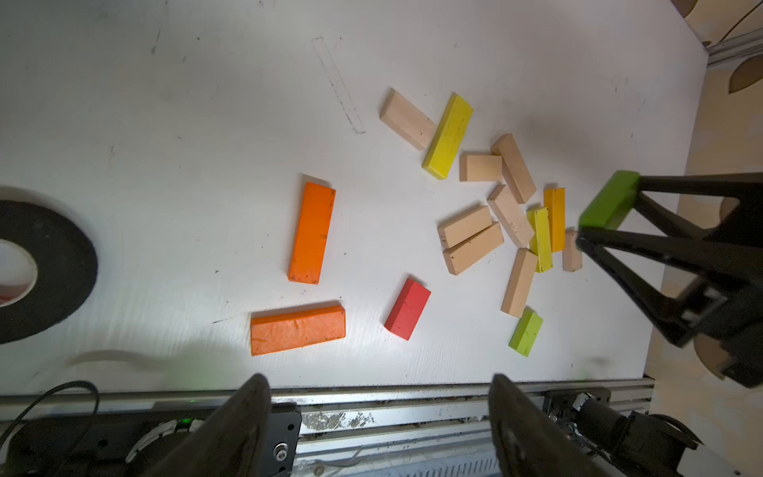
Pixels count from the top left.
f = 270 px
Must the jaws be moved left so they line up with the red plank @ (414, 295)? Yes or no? no
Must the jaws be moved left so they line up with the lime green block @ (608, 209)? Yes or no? no
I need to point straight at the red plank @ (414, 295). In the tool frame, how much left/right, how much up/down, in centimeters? right 4.0 centimeters, then down 10.5 centimeters
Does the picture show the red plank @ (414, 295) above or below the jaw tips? above
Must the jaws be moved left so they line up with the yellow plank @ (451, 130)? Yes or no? no
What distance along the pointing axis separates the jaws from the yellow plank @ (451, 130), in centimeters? 26.2 centimeters
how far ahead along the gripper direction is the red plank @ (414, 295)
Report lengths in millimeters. 181 millimeters
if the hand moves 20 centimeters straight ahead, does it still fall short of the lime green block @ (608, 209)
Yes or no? no
